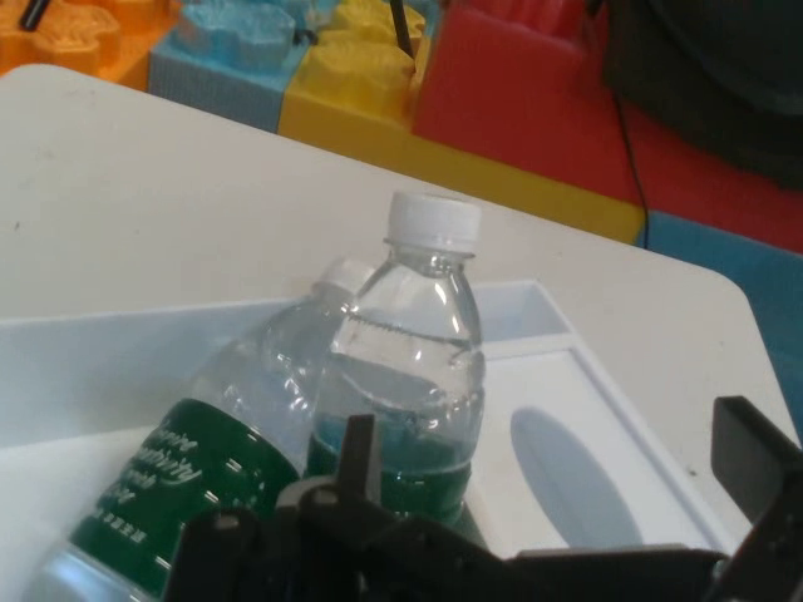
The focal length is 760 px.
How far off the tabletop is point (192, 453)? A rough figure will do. 81 millimeters
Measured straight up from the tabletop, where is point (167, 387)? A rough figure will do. 32 millimeters
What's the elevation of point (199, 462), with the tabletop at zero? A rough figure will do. 81 millimeters
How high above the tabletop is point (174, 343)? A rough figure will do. 60 millimeters
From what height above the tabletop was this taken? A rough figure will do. 310 millimeters
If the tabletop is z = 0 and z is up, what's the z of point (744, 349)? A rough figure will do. 0 millimeters
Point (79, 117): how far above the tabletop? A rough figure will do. 0 millimeters
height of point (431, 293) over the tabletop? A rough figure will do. 151 millimeters
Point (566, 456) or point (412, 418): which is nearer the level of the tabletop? point (566, 456)
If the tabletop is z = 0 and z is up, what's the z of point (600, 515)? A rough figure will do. 60 millimeters
